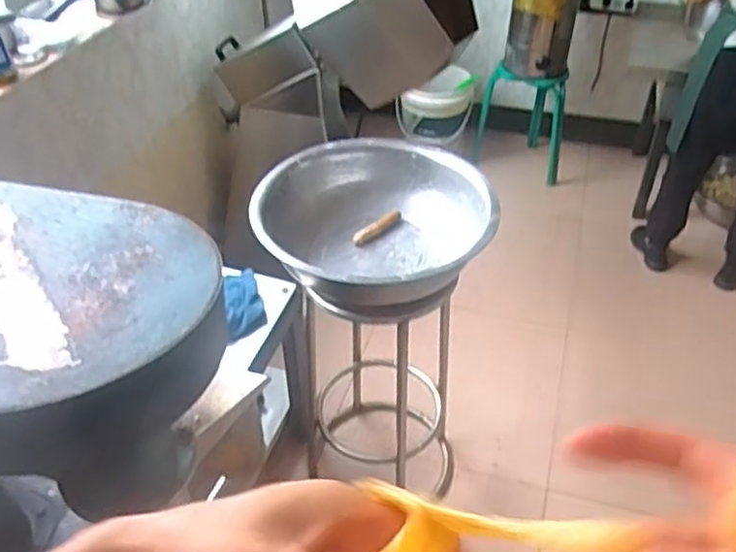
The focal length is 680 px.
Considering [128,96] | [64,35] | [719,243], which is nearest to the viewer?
[64,35]

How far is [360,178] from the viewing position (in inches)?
53.89

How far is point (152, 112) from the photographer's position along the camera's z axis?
176.6cm

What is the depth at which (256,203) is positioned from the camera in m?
1.23

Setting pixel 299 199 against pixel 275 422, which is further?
pixel 275 422

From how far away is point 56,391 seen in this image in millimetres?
472

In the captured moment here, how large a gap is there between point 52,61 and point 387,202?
75.6cm

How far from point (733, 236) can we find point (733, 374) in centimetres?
49.2

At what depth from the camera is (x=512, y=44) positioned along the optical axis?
2559mm

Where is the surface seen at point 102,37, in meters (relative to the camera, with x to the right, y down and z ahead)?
(-0.599, -0.538, 1.545)

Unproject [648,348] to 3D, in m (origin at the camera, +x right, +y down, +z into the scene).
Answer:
(0.912, 0.237, 2.177)

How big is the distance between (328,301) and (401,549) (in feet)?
3.47

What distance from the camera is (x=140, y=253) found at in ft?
2.01

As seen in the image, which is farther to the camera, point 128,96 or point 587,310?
point 587,310

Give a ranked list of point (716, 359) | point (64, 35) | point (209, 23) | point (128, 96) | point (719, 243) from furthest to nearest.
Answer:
point (719, 243), point (716, 359), point (209, 23), point (128, 96), point (64, 35)

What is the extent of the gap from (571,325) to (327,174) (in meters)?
1.16

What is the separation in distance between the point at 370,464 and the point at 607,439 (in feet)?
4.59

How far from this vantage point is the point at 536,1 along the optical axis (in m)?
2.43

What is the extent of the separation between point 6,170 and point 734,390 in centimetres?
208.3

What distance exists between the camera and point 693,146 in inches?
82.78

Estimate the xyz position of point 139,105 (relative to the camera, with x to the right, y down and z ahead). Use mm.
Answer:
(-577, -430, 1722)

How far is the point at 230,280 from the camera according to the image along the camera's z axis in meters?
1.47
